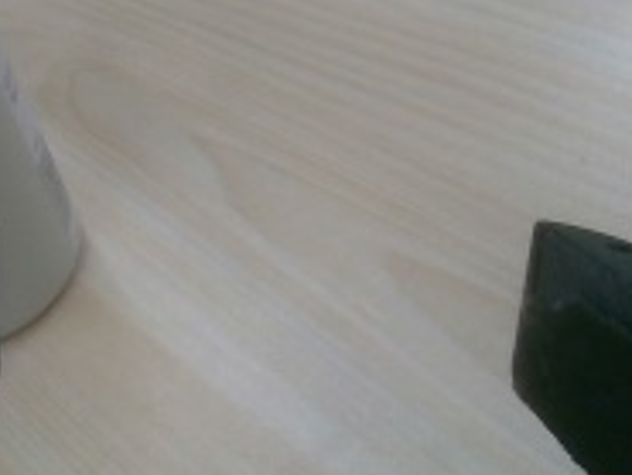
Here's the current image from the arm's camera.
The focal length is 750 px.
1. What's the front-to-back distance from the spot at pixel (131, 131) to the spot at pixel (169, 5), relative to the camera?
0.045 meters
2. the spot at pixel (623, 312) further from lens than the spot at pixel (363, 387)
no
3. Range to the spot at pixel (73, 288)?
0.236 meters
